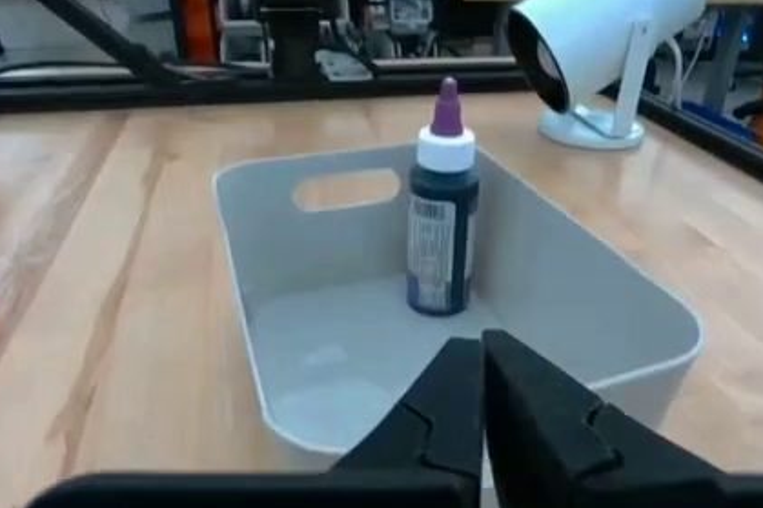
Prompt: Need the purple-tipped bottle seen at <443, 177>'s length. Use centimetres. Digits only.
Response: 12.0

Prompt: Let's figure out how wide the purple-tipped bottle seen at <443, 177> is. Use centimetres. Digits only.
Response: 3.0

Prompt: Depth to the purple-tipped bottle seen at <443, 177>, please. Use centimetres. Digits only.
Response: 27.8

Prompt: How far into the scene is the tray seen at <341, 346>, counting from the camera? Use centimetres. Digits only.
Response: 29.5

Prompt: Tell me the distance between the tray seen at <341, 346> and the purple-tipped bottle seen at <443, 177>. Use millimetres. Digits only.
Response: 97

